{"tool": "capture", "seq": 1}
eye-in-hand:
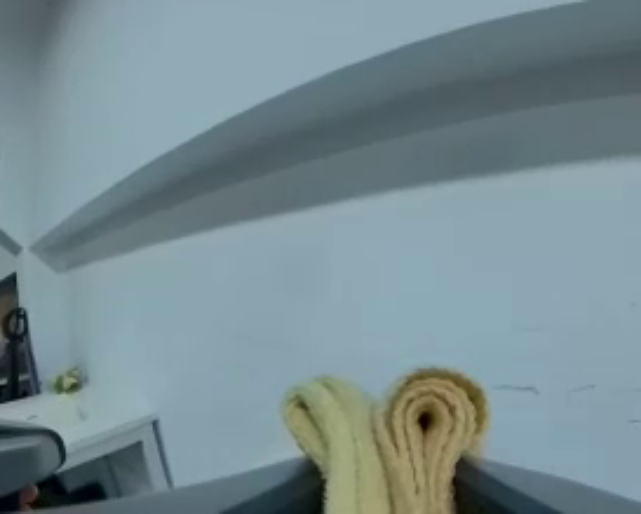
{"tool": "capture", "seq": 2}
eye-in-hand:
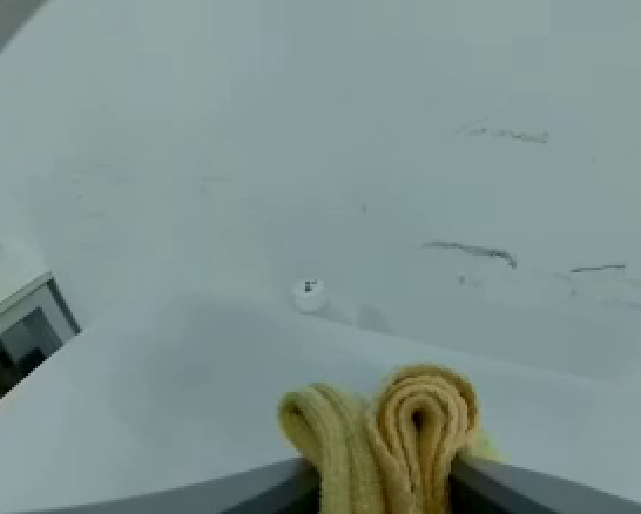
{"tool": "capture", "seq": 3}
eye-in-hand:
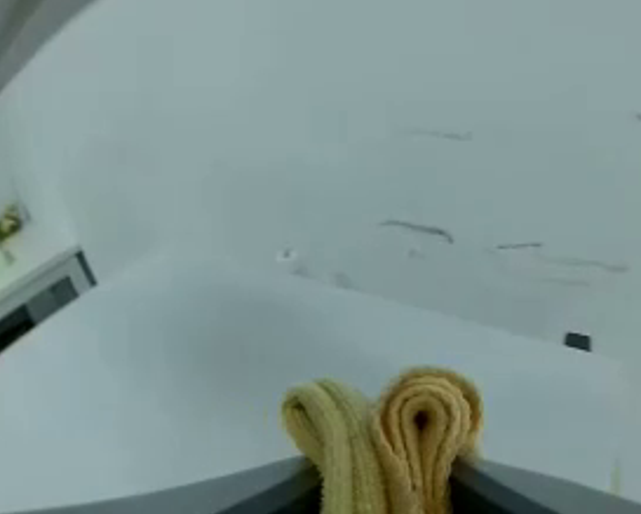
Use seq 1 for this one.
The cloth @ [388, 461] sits 3.1 inches from the camera.
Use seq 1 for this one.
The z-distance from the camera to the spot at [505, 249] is 19.7 inches.
